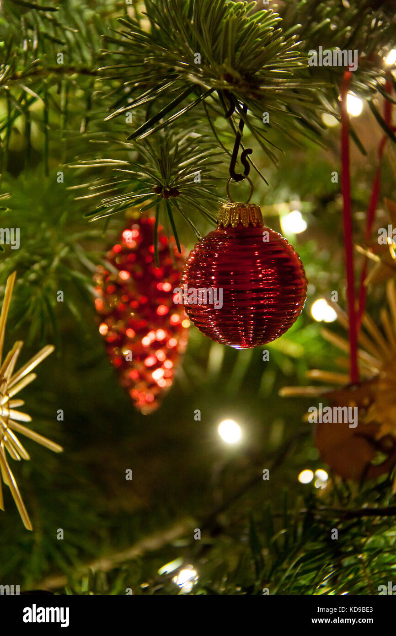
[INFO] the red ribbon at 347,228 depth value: 278 mm.
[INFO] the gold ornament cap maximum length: 14 mm.
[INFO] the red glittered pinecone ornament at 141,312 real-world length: 79 mm.
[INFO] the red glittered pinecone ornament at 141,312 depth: 304 mm.
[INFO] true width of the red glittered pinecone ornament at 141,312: 34 mm.
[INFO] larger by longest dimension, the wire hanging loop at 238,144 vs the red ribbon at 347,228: The red ribbon.
